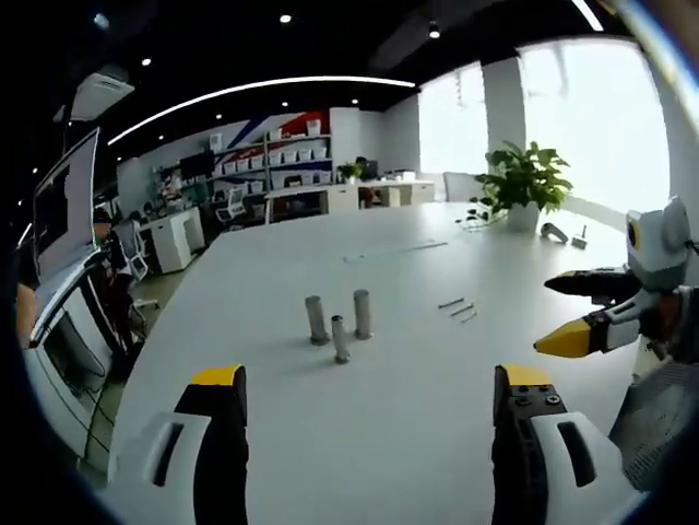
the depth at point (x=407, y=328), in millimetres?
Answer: I'd say 310 mm.
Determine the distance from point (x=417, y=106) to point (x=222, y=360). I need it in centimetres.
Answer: I get 481.6 cm.
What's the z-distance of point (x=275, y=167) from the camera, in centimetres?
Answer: It's 434.2 cm away.
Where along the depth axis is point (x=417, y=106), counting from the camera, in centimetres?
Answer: Maybe 360.8 cm.
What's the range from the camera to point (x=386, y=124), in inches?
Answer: Estimated at 190.5 in.
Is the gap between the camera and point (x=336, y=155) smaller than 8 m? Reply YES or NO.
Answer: YES
